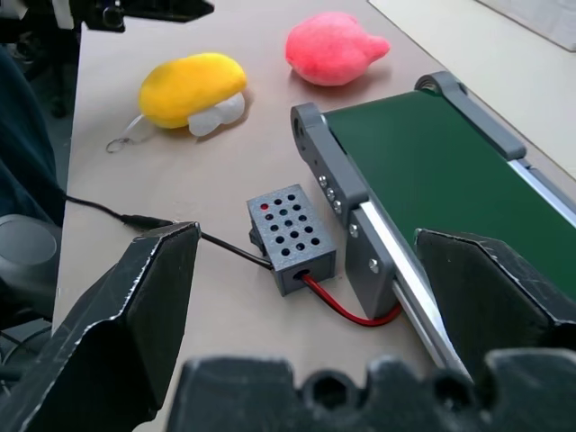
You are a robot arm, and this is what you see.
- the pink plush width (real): 2.9in
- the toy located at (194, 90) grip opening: 3.6in
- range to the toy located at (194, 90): 12.5in
